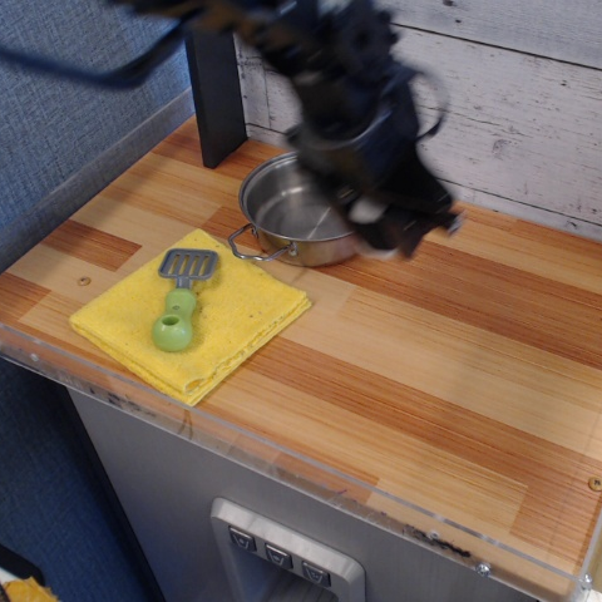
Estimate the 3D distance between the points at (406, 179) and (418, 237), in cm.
5.9
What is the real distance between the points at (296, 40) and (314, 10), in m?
0.012
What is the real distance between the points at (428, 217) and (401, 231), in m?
0.017
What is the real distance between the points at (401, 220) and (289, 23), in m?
0.144
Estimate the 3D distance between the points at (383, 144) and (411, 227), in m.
0.049
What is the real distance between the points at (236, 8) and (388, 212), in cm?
16.6
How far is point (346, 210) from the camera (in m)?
0.423
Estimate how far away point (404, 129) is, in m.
0.377
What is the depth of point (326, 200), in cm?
41.7
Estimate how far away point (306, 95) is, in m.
0.327
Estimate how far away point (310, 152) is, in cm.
39.5
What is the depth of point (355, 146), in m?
0.347
